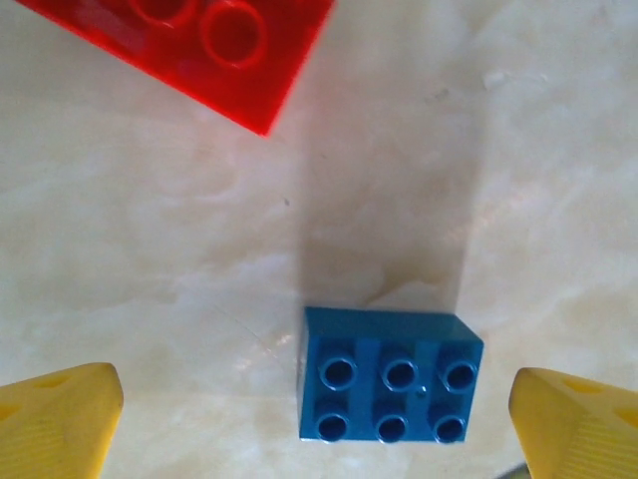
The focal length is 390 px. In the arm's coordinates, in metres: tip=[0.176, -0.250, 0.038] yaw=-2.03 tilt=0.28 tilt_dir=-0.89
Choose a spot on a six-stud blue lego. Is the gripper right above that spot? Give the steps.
Six-stud blue lego: pixel (389, 384)
Where the gripper would land: (311, 367)
Offset right in the picture ~ 0.020 m
Offset up in the picture ~ -0.004 m
Picture right, in the arm's axes = (cos(yaw), sin(yaw)) = (cos(-2.03), sin(-2.03)) = (-0.443, -0.896)
Picture up, in the arm's axes = (-sin(yaw), cos(yaw)) = (0.896, -0.443)
Move = offset right * picture right + offset up * picture up = 0.020 * (-0.443, -0.896) + (-0.004) * (0.896, -0.443) = (-0.012, -0.016) m
New position = tip + move = (0.176, -0.250) + (-0.012, -0.016) = (0.164, -0.266) m
Length of the move = sqrt((-0.012)**2 + (-0.016)**2) = 0.02000 m
Lined up (within 0.02 m)? 0.02000 >= 0.02, so no
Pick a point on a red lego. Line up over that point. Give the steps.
Red lego: pixel (199, 50)
Where the gripper would land: (311, 367)
Offset right in the picture ~ -0.024 m
Offset up in the picture ~ 0.075 m
Picture right, in the arm's axes = (cos(yaw), sin(yaw)) = (cos(-2.03), sin(-2.03)) = (-0.443, -0.896)
Picture up, in the arm's axes = (-sin(yaw), cos(yaw)) = (0.896, -0.443)
Move = offset right * picture right + offset up * picture up = -0.024 * (-0.443, -0.896) + 0.075 * (0.896, -0.443) = (0.078, -0.012) m
New position = tip + move = (0.176, -0.250) + (0.078, -0.012) = (0.254, -0.262) m
Length of the move = sqrt(0.078**2 + (-0.012)**2) = 0.079 m
Lined up before moving (within 0.02 m)? 0.079 >= 0.02, so no
